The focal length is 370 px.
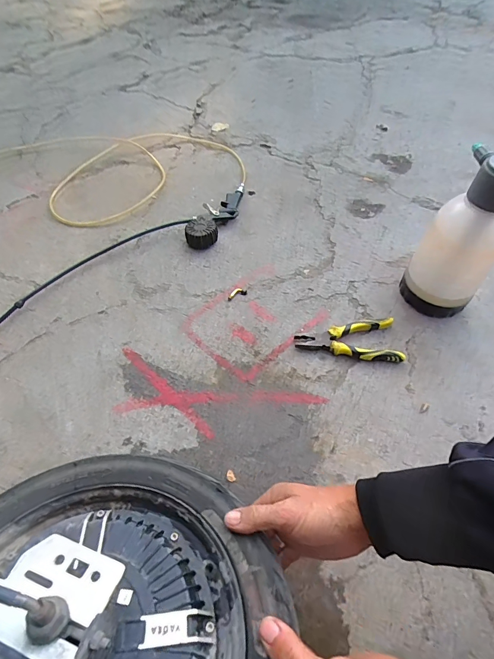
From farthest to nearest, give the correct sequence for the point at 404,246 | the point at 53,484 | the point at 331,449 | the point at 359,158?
the point at 359,158
the point at 404,246
the point at 331,449
the point at 53,484

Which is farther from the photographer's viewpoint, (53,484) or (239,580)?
(53,484)

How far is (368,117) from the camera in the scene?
1.188m

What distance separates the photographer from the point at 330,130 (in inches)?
44.70

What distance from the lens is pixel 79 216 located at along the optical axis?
0.918 meters

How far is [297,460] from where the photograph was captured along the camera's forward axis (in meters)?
0.555

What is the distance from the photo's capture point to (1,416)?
1.977ft

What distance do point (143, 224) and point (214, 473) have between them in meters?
0.611

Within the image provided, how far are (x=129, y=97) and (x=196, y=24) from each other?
2.738 feet

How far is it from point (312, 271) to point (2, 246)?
0.701m

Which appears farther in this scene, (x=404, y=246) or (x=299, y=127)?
(x=299, y=127)

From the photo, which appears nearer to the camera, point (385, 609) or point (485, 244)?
point (385, 609)

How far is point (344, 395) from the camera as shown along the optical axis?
0.619 metres

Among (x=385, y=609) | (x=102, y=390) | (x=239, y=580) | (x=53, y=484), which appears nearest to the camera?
(x=239, y=580)

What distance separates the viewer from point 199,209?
2.983ft

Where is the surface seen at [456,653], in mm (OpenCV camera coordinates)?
(244, 376, 428)

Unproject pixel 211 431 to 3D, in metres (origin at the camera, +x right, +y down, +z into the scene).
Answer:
(-0.057, 0.162, 0.584)

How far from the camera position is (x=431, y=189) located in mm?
965

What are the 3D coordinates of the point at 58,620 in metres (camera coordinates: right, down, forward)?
(-0.125, 0.193, 0.244)

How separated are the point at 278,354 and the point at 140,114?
41.13 inches

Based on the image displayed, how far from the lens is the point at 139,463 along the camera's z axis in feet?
1.353

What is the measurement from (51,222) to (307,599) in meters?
0.915

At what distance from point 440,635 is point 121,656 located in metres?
0.379
